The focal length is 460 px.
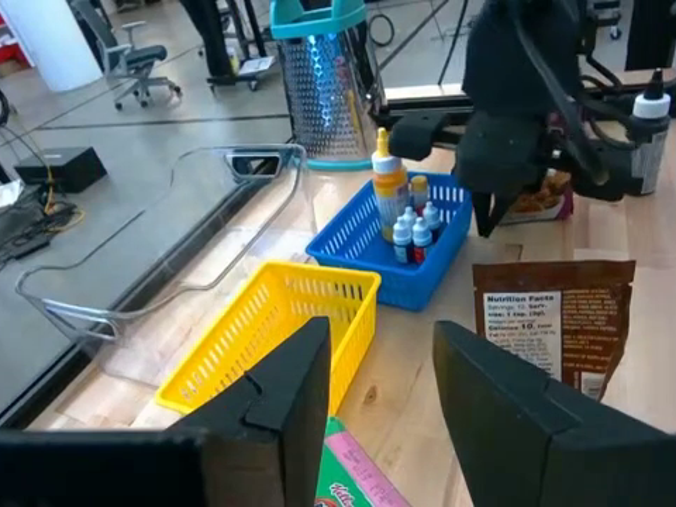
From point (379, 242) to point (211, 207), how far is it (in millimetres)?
231

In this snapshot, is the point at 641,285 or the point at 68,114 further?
the point at 68,114

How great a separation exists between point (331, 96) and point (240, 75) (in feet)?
11.44

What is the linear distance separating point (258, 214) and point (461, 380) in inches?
20.59

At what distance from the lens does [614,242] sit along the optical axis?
0.41 metres

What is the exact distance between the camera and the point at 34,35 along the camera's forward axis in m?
4.28

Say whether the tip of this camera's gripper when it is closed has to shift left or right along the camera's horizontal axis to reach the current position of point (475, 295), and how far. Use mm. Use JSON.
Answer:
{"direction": "right", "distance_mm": 66}

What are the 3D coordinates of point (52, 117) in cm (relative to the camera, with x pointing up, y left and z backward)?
(121.7, 255.6, -407.8)

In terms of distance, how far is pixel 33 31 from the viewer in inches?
167.64

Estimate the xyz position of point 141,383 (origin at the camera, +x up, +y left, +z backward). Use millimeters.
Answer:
(-113, 171, -395)

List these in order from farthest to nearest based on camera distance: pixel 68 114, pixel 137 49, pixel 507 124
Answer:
1. pixel 68 114
2. pixel 137 49
3. pixel 507 124

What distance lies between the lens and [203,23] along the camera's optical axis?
3.52 meters

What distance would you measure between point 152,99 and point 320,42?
13.671ft

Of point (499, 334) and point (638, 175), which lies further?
point (638, 175)

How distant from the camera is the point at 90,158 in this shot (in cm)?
300.8

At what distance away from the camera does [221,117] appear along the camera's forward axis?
3.42 meters

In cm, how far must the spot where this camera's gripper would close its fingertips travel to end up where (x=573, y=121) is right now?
21.5

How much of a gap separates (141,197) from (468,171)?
2615mm

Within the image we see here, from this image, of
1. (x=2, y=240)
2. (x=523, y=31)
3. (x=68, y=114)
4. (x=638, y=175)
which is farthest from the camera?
(x=68, y=114)

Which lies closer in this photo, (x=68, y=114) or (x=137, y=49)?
(x=137, y=49)

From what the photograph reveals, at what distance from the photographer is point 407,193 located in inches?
17.42

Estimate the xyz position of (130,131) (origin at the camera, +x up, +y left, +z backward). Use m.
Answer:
(0.973, 1.661, -3.648)

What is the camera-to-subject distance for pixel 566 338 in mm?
247

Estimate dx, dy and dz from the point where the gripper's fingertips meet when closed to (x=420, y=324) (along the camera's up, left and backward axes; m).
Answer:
(-0.040, -0.058, -0.273)

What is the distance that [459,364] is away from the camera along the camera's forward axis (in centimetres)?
8.7

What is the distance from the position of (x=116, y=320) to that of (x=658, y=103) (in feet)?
1.63

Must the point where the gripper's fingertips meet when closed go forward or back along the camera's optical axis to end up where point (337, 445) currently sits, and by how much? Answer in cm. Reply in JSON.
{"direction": "forward", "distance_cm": 6.6}
